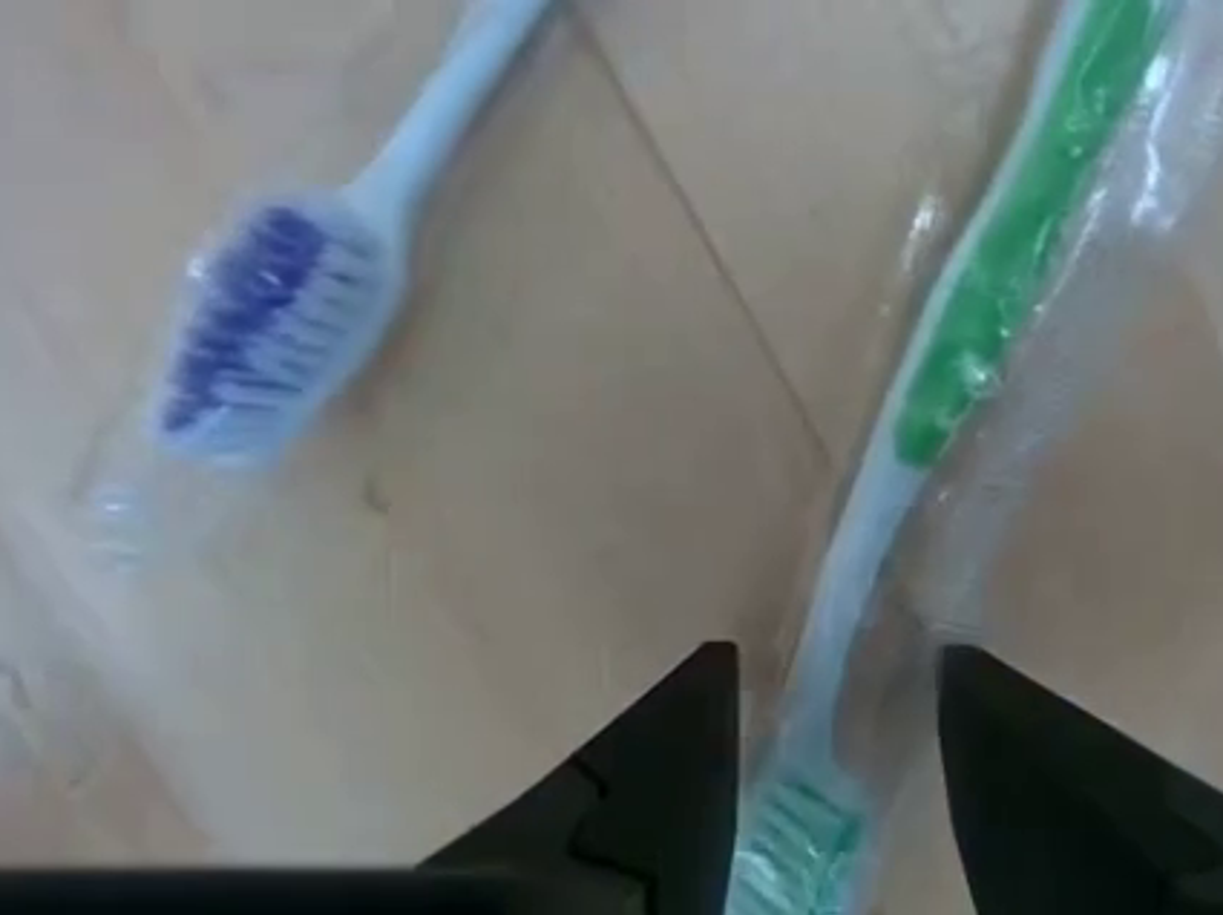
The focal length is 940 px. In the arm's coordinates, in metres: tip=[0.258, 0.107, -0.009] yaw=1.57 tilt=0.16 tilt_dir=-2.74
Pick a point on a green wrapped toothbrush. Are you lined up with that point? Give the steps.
Green wrapped toothbrush: at (982, 346)
Spot straight below the gripper: (840, 675)
Gap right in the picture ~ 0.014 m
Gap up in the picture ~ 0.038 m
Picture right, in the arm's axes = (cos(yaw), sin(yaw)) = (cos(1.57), sin(1.57)) = (0.001, 1.000)
Picture up, in the arm's axes = (-sin(yaw), cos(yaw)) = (-1.000, 0.001)
Move = gap right * picture right + gap up * picture up = 0.014 * (0.001, 1.000) + 0.038 * (-1.000, 0.001) = (-0.038, 0.014) m
Goal = tip + move = (0.258, 0.107) + (-0.038, 0.014) = (0.220, 0.121) m
Distance to move = sqrt((-0.038)**2 + 0.014**2) = 0.040 m
Lined up (within 0.02 m)? 0.040 >= 0.02, so no
